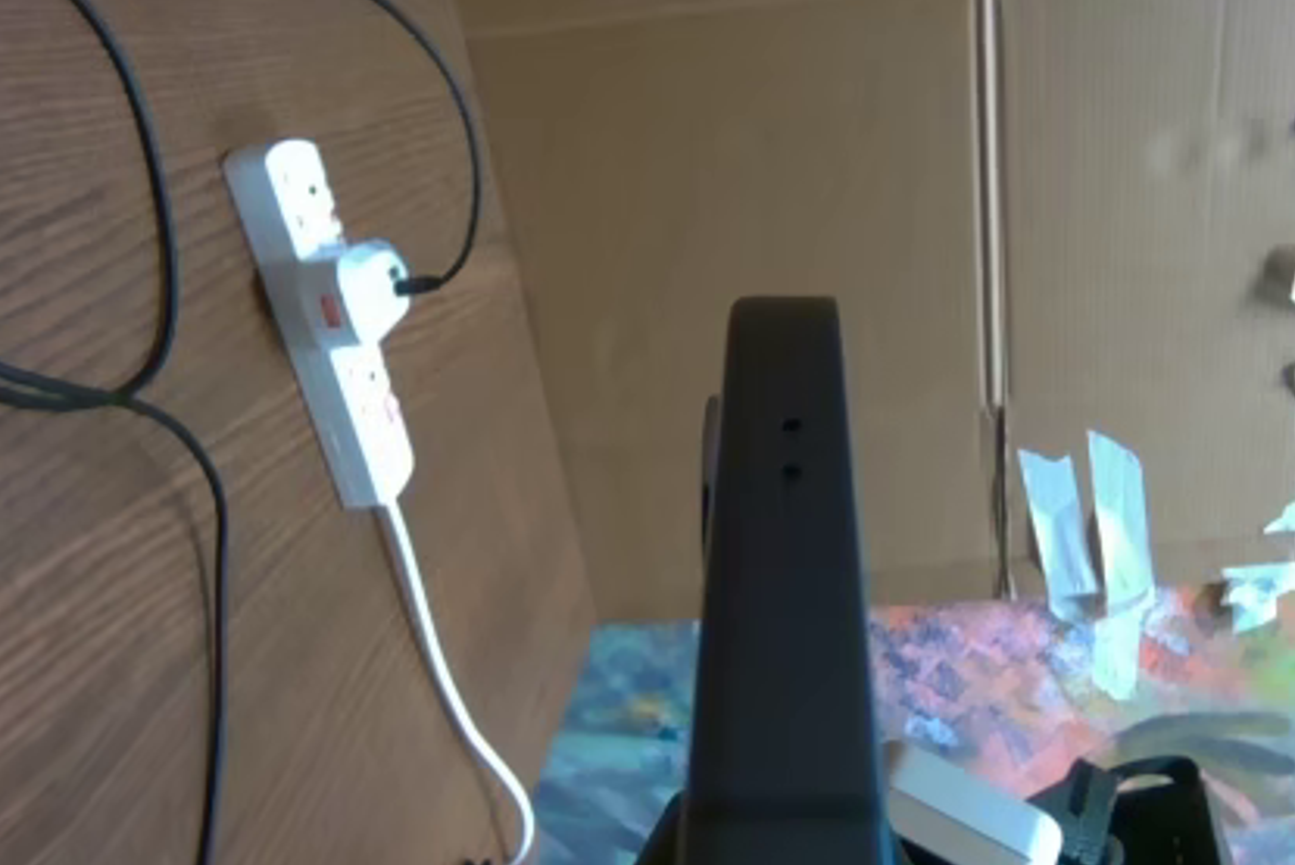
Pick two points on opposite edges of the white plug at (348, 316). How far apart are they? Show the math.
Physical size ≈ 20.2 cm
Edge pixels: (286, 141), (407, 479)
Apparent size = sqrt((407 - 286)^2 + (479 - 141)^2) = 359 px
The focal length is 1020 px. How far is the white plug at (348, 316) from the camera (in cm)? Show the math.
Distance from the camera = focal length * physical size / apparent size = 1020 * 20.2 / 359 = 57.4 cm
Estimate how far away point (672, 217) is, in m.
0.93
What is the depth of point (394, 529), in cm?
64.4
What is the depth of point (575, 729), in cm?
118.4
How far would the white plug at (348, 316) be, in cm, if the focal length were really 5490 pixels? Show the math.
Distance from the camera = focal length * physical size / apparent size = 5490 * 20.2 / 359 = 308.9 cm
